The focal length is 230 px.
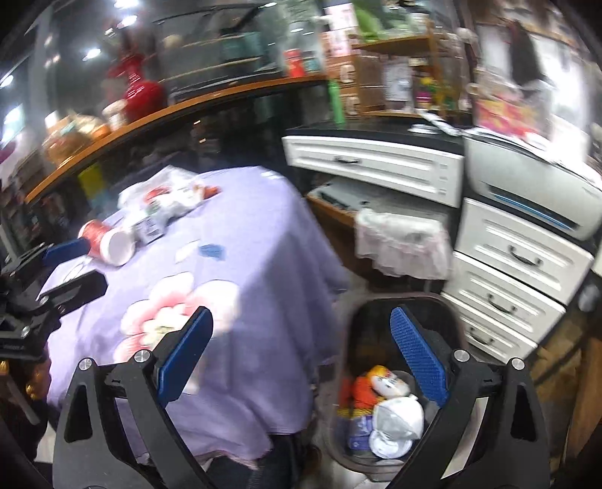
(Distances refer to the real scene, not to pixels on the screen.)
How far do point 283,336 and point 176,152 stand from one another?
7.993 feet

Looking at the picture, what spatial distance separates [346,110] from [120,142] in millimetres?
989

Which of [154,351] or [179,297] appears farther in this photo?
[179,297]

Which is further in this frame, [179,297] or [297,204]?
[297,204]

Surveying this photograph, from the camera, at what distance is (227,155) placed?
1.779m

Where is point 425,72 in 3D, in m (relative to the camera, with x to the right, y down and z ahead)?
(0.455, -0.633, 0.586)

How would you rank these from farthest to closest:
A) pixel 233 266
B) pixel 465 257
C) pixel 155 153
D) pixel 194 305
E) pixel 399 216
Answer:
1. pixel 155 153
2. pixel 399 216
3. pixel 465 257
4. pixel 233 266
5. pixel 194 305

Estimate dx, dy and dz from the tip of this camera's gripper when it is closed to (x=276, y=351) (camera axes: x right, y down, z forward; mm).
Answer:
(-31, 87, 115)

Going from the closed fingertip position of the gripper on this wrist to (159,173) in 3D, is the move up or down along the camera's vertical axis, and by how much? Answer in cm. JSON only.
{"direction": "up", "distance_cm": 17.9}

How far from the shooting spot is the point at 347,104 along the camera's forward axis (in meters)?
0.912

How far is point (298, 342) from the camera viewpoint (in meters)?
0.348

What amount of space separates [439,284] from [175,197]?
0.809 m

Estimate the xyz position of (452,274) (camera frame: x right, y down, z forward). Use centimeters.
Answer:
(47.5, 9.9, 61.4)

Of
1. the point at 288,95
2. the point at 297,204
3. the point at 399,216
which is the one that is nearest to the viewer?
the point at 297,204

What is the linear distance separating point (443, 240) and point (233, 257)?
59.0cm

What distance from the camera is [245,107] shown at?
1842mm

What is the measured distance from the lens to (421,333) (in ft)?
0.268

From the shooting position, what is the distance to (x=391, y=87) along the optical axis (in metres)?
0.673

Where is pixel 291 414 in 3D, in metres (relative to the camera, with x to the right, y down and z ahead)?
(-0.015, 0.236, 0.257)

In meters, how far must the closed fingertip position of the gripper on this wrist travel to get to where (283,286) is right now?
0.158

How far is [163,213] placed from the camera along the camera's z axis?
1.281 feet

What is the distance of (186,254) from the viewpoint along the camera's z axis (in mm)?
303

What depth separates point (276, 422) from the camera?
235 mm

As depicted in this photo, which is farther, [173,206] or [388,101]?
[388,101]

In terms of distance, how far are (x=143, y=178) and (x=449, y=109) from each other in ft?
6.880

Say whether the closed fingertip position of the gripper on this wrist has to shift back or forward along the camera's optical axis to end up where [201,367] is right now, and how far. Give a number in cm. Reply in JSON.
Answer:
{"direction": "forward", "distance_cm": 4.6}

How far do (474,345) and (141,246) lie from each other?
1.049 metres
